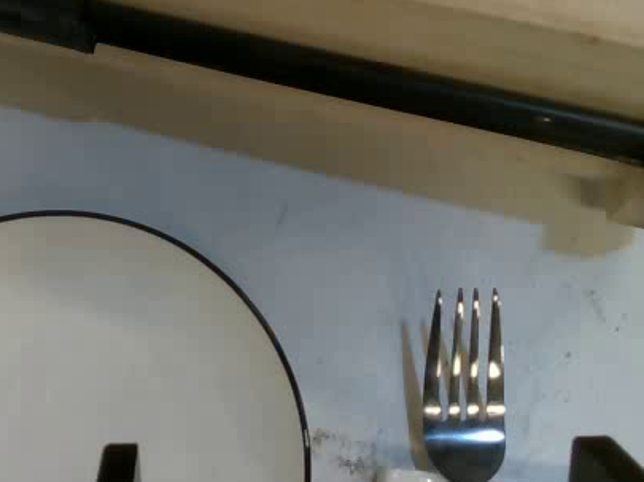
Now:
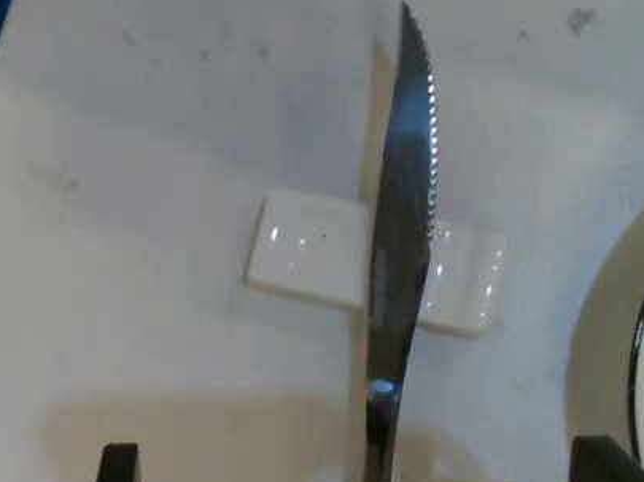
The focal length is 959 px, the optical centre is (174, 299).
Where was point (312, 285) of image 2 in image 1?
out of view
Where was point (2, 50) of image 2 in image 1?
out of view
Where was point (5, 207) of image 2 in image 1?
out of view
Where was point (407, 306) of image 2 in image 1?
out of view
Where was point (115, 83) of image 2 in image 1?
out of view
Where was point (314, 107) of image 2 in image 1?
out of view
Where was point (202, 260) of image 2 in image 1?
out of view
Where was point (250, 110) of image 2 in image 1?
out of view
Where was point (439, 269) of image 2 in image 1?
out of view
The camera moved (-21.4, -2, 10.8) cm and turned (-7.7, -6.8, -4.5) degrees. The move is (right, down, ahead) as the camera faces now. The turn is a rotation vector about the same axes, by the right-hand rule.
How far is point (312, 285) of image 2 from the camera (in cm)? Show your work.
Same point in image 1: out of view, so can't triangulate
Estimated depth ≈ 29.5 cm
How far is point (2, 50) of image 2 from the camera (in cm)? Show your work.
Same point in image 1: out of view, so can't triangulate
Estimated depth ≈ 34.5 cm
